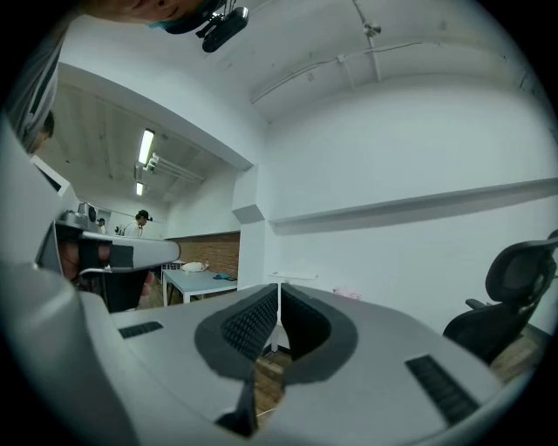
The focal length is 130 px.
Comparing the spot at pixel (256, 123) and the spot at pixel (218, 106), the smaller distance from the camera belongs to the spot at pixel (218, 106).
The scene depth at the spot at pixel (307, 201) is one thousand one hundred sixty-one millimetres.
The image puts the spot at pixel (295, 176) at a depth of one thousand three hundred two millimetres.
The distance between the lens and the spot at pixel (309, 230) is one thousand two hundred fifty-one millimetres.
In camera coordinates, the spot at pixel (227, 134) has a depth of one thousand one hundred sixty-one millimetres.
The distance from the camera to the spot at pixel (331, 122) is one thousand one hundred eighty-seven millimetres.
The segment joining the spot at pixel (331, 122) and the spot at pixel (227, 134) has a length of one thousand one hundred fifteen millimetres.
